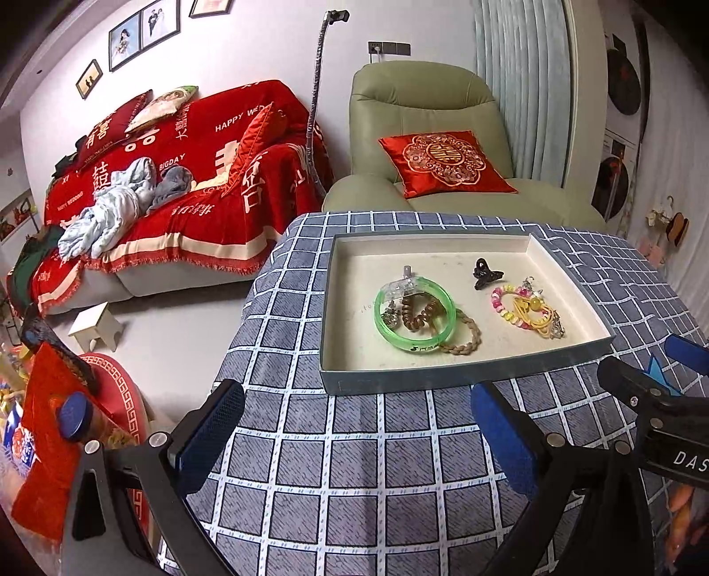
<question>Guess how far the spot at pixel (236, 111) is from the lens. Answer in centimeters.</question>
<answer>109.1 centimeters</answer>
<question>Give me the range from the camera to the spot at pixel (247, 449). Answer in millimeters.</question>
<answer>178 millimeters</answer>
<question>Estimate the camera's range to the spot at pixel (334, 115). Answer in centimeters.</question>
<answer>132.8 centimeters</answer>
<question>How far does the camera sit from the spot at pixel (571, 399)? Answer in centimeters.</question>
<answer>18.0 centimeters</answer>
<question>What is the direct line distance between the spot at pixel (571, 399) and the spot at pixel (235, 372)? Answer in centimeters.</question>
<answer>31.1 centimeters</answer>
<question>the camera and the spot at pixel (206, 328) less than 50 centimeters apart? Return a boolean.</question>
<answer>false</answer>
